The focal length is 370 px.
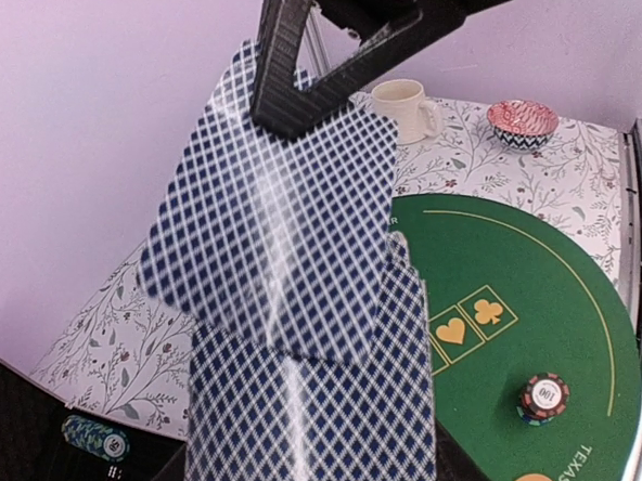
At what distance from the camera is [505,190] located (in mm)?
474

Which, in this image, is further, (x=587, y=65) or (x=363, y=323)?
(x=587, y=65)

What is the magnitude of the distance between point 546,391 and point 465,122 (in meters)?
0.50

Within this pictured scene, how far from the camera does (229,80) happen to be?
100mm

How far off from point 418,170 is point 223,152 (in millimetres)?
497

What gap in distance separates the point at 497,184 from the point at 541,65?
31.9 centimetres

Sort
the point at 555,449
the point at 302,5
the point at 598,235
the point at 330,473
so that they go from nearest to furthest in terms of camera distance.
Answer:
the point at 330,473 → the point at 302,5 → the point at 555,449 → the point at 598,235

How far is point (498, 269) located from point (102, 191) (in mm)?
590

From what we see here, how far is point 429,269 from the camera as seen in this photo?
0.42m

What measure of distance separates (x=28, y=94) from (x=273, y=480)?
58.5 cm

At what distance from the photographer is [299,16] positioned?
0.304 feet

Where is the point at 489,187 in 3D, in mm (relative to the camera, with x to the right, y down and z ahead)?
(240, -75, 485)

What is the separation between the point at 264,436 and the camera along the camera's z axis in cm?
7.0

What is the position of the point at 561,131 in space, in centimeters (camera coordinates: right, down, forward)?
(41.8, -19.0, 53.1)

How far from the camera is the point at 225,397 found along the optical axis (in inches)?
2.92

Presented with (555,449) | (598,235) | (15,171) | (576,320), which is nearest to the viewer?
(555,449)

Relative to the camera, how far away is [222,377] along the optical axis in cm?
7.6

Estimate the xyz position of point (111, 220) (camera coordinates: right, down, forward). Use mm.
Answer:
(-355, -34, 557)

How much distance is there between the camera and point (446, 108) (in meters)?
0.66

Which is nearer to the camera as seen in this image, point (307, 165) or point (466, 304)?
point (307, 165)

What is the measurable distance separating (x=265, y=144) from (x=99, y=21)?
57.2 centimetres

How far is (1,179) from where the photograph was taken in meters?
0.39
